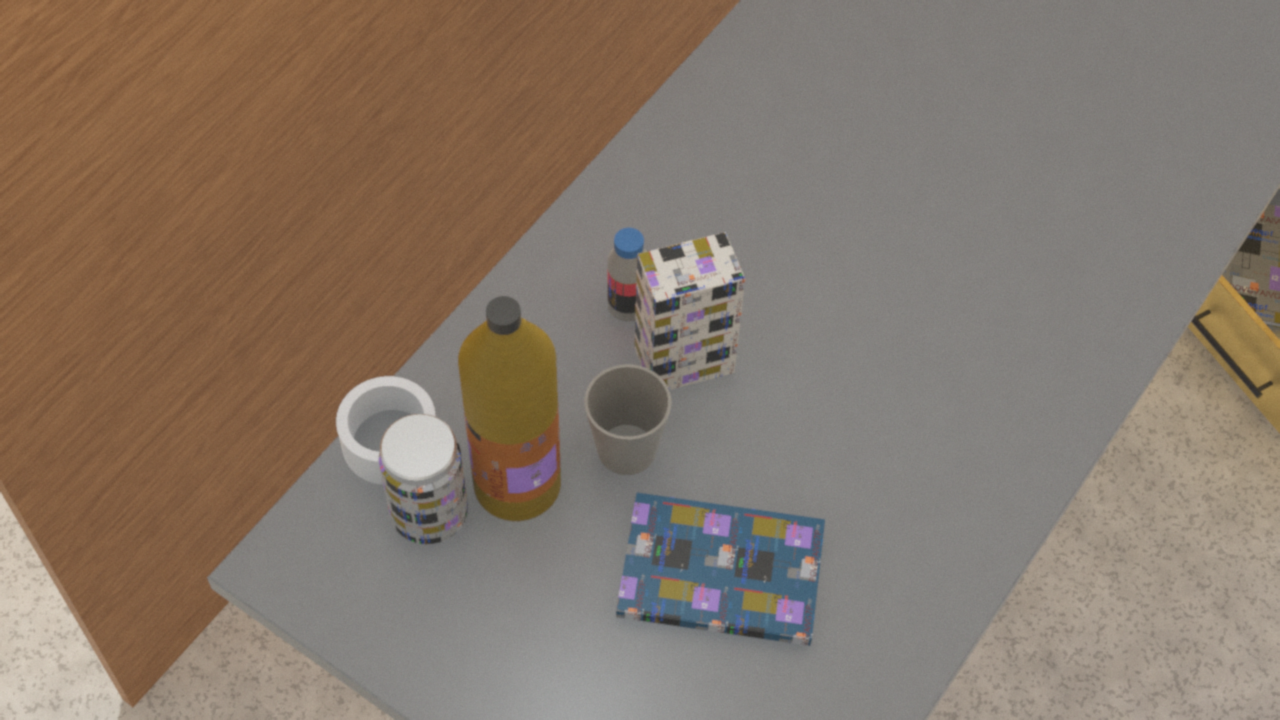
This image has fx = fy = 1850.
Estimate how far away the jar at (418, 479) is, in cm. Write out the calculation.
Real size ≈ 7.4 cm
Opposite edges: (384, 484), (463, 473)
Apparent size = √((463 - 384)² + (484 - 473)²) = 80 px
Distance = focal length · real size / apparent size = 1850 · 7.4 / 80 = 171.1 cm
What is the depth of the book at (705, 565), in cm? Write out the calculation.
Real size ≈ 18.6 cm
Opposite edges: (626, 554), (817, 582)
Apparent size = √((817 - 626)² + (582 - 554)²) = 193 px
Distance = focal length · real size / apparent size = 1850 · 18.6 / 193 = 178.3 cm
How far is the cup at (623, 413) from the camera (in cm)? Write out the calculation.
Real size ≈ 10.6 cm
Opposite edges: (606, 466), (639, 366)
Apparent size = √((639 - 606)² + (466 - 366)²) = 105 px
Distance = focal length · real size / apparent size = 1850 · 10.6 / 105 = 186.8 cm
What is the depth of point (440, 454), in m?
1.72
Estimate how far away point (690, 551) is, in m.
1.80
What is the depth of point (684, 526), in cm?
181.2
